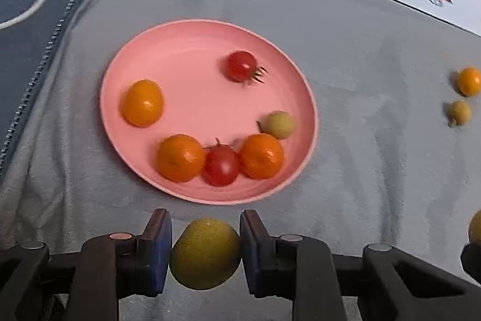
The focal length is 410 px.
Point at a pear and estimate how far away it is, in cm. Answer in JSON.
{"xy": [205, 258], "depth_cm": 12.3}
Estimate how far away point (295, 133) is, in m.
0.366
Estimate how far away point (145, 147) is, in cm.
33.7
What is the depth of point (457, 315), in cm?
5.9
